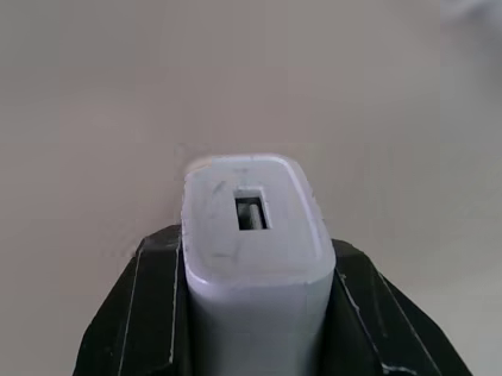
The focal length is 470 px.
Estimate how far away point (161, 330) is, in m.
0.063
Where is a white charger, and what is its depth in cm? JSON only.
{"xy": [257, 248], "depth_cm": 7.3}
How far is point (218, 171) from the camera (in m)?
0.088
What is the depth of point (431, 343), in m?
0.064
